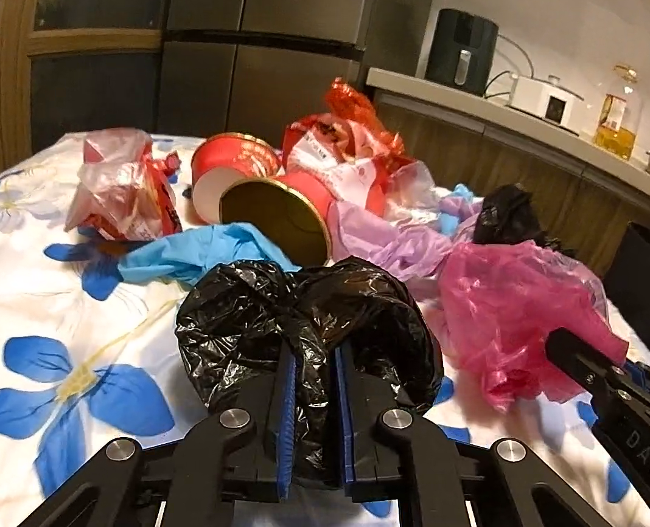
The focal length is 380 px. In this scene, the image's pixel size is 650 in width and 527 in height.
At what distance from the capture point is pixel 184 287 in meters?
0.202

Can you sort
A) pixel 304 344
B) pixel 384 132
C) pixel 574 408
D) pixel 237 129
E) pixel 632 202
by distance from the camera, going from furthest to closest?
pixel 237 129
pixel 632 202
pixel 384 132
pixel 574 408
pixel 304 344

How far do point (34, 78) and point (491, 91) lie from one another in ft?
5.009

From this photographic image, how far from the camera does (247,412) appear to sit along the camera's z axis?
75mm

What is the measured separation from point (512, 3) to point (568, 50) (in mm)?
284

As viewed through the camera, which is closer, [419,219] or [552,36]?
[419,219]

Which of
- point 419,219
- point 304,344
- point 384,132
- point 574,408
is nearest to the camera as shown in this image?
point 304,344

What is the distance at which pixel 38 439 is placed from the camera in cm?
10.0

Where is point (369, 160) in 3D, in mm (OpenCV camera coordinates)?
(34, -80, 280)

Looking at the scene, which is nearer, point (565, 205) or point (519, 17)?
point (565, 205)

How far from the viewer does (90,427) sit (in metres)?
0.115

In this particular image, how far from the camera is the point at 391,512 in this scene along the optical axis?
0.408 ft

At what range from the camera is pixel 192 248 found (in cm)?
20.1

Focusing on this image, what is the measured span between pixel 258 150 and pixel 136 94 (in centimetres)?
112.0

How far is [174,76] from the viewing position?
3.466ft

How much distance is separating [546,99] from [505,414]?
1108 mm

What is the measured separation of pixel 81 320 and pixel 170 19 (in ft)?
4.077

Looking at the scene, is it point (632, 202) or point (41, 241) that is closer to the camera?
point (41, 241)

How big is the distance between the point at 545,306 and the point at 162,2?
56.85 inches

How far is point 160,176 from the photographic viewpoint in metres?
0.209

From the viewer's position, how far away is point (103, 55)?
90.1 centimetres

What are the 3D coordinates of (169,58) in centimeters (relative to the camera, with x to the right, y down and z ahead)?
(-52.2, -69.4, 103.5)

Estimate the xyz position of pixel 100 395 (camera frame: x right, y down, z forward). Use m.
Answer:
(-0.094, 0.056, 0.129)
